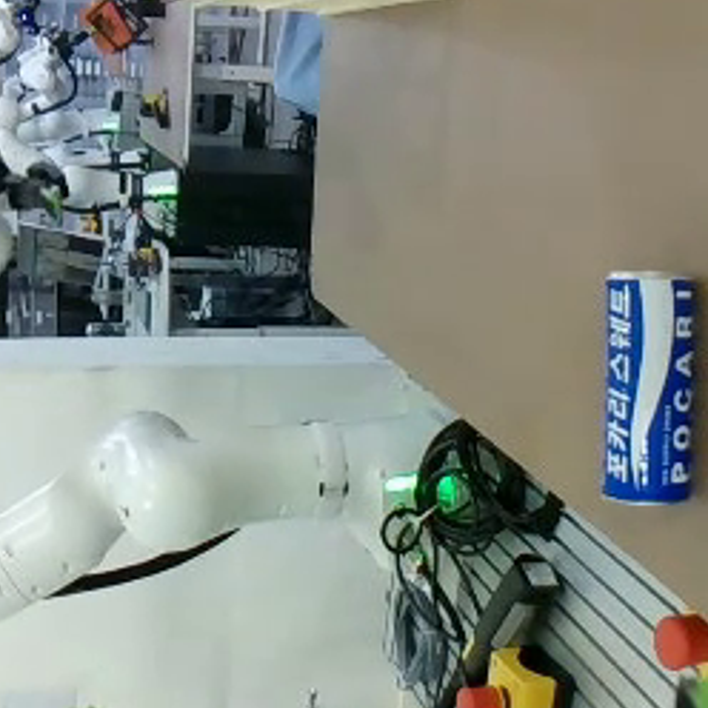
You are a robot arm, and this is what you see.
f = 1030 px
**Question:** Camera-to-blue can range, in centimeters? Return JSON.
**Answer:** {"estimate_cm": 56.4}

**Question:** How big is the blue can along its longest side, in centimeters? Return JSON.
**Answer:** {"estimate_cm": 13.0}

